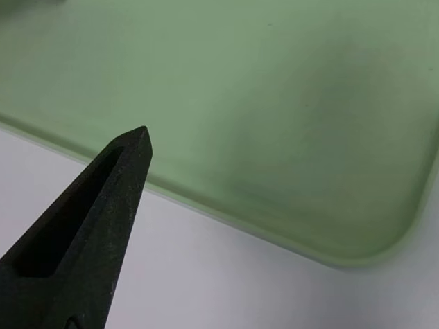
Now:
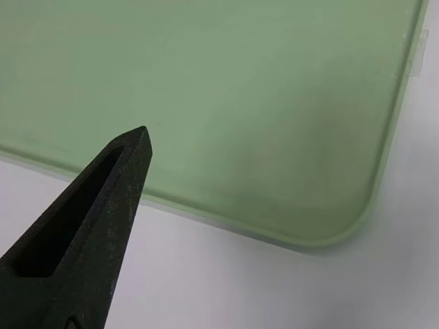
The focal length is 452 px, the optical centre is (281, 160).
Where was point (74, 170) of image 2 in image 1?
[81, 152]
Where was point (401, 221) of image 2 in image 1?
out of view
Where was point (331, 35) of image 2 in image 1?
[379, 21]
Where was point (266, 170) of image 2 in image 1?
[297, 171]
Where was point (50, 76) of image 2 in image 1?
[60, 44]
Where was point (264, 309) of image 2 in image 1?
[287, 325]
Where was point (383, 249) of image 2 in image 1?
[424, 272]
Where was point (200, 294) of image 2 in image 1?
[218, 302]
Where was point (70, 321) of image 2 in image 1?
on the gripper
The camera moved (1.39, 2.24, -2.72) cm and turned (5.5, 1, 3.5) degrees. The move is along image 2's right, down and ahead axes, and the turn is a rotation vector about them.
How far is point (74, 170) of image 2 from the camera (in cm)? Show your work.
Same point in image 1: (81, 152)
Lens distortion: small
Corrected for the turn = (81, 152) rotated by (-5.5, -1, -3.5) degrees = (72, 208)
Disparity in y = 208 - 170 = 38 px
Pixels from centre = 208 - 160 = 48 px
Depth = (focal length × move down - pixels from centre × move ahead) / disparity = (452 × 2.24 - 48 × (-2.72)) / 38 = (1012.48 - (-130.56)) / 38 = 1143.04 / 38 = 30.1 cm
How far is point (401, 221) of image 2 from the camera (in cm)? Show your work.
Same point in image 1: out of view, so can't triangulate
Depth by eye ≈ 23.2 cm
